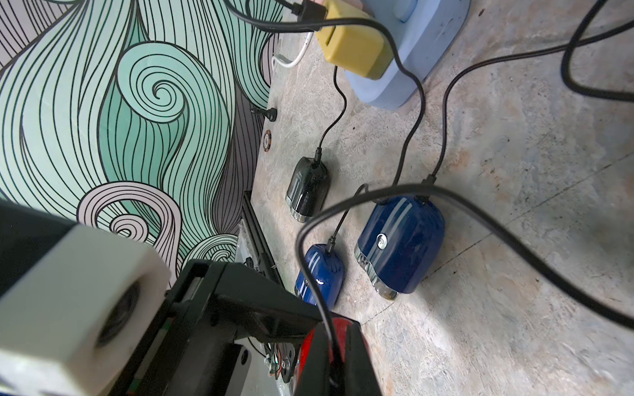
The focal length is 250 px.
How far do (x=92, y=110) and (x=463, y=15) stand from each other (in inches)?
22.13

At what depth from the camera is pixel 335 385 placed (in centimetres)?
7.8

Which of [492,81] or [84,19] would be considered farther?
[84,19]

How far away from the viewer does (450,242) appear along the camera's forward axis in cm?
15.7

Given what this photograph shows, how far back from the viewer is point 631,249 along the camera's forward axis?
0.092 metres

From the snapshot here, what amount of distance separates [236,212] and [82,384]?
0.593 m

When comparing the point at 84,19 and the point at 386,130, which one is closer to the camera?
the point at 386,130

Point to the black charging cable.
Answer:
(474, 213)

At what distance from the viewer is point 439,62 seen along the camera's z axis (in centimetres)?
17.0

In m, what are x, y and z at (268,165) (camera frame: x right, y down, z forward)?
(-0.090, -0.058, 0.487)

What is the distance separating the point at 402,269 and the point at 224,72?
491 mm

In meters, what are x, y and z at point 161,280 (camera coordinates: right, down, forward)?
(-0.049, 0.025, 0.085)

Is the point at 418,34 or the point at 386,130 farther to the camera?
the point at 386,130

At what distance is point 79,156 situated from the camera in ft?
1.574

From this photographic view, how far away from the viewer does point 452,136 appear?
15.9 cm

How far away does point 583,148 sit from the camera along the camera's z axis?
105mm

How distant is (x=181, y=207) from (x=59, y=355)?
0.585 meters

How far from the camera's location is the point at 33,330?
0.191 ft
